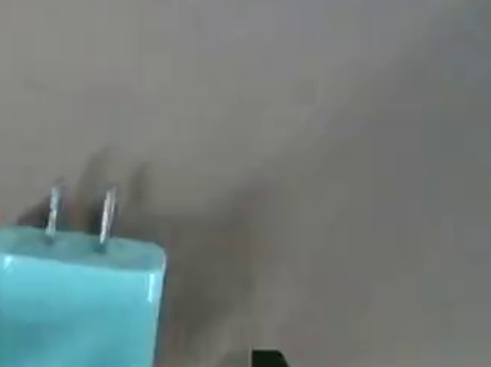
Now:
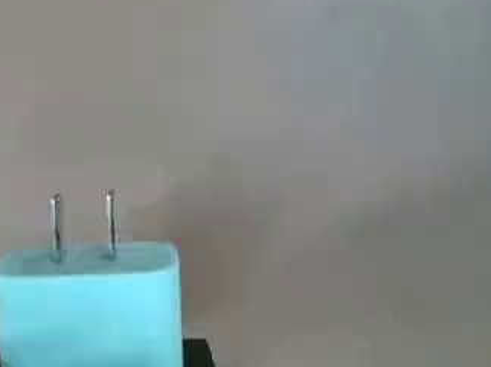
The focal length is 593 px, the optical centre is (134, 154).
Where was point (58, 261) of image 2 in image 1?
moved
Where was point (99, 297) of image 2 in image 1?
moved
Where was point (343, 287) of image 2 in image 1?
out of view
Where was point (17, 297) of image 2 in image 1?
moved
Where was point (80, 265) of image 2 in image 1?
moved
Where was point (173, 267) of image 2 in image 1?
moved
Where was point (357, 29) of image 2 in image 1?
out of view
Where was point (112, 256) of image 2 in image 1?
moved
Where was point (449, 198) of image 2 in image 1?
out of view
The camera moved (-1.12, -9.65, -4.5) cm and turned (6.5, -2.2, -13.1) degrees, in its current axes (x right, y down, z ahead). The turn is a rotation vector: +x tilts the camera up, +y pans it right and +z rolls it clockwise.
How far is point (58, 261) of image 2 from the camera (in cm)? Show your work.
Same point in image 1: it moved, so can't triangulate
Estimated depth ≈ 13.5 cm
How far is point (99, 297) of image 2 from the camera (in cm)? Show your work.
Same point in image 1: it moved, so can't triangulate
Estimated depth ≈ 12.5 cm
